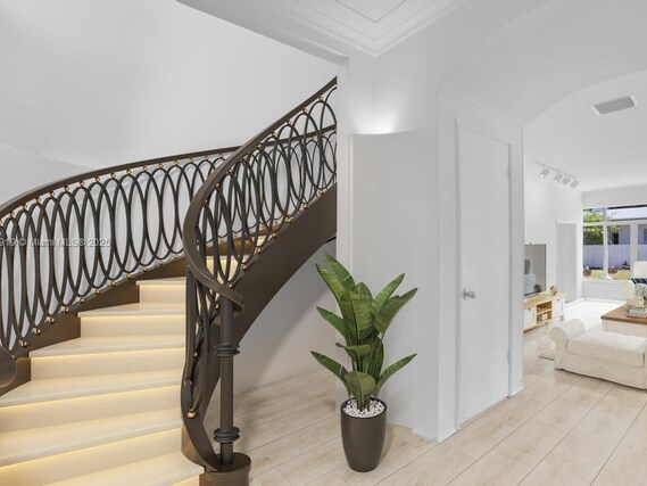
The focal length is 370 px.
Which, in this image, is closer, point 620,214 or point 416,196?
point 416,196

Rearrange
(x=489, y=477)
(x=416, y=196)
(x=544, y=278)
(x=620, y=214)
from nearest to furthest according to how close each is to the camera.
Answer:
(x=489, y=477), (x=416, y=196), (x=544, y=278), (x=620, y=214)

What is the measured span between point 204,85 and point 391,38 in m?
2.37

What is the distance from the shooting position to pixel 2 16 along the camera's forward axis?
3337mm

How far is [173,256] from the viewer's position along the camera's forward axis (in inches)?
151

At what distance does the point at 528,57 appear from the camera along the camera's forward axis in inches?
107

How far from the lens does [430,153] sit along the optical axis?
2750 mm

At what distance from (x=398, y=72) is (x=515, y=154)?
1460 mm

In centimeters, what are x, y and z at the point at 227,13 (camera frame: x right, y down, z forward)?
(-64, -154, 250)

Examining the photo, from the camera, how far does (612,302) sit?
8922 millimetres

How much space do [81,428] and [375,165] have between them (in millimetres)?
2587

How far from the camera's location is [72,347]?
2.53m

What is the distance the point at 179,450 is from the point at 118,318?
1136mm

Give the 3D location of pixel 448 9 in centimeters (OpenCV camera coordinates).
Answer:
(89, -165, 264)

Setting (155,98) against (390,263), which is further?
(155,98)

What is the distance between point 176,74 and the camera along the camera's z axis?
4185mm

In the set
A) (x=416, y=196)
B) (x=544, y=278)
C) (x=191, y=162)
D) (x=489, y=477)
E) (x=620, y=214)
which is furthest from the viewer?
(x=620, y=214)

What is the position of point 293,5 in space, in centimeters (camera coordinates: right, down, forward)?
(-21, -166, 260)

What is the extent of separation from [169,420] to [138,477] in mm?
320

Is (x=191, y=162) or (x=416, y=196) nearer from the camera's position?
(x=416, y=196)

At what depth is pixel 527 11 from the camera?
2.28 metres

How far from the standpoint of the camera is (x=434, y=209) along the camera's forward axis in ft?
8.94

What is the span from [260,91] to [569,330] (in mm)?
4590
